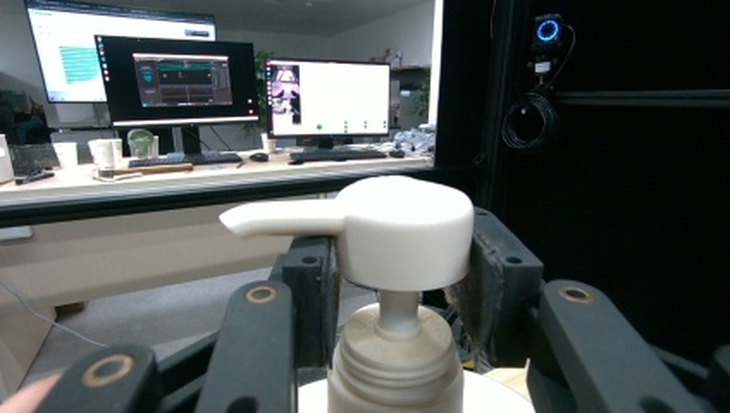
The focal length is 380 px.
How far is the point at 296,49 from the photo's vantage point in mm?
5362

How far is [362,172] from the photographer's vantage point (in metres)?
1.15

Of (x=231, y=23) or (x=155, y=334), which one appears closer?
(x=155, y=334)

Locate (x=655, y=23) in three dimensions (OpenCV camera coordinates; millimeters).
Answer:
(706, -448, 904)

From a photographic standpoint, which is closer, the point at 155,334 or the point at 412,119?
the point at 155,334

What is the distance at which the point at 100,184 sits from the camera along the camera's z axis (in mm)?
1097

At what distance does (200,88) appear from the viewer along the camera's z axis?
159.4cm

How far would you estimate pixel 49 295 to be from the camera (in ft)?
4.08

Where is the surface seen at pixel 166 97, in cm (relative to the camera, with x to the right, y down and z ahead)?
(-82.8, -45.6, 154.3)

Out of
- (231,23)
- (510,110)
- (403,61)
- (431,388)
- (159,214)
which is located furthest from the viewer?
(403,61)

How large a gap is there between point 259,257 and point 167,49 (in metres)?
0.92

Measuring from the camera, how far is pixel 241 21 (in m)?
4.72

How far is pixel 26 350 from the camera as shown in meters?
1.40

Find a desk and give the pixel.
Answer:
(228, 178)

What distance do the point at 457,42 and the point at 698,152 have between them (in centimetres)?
70.6

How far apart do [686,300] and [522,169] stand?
1.839ft

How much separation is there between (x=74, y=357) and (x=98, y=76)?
120.52 inches

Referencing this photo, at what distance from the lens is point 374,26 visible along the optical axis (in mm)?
5454
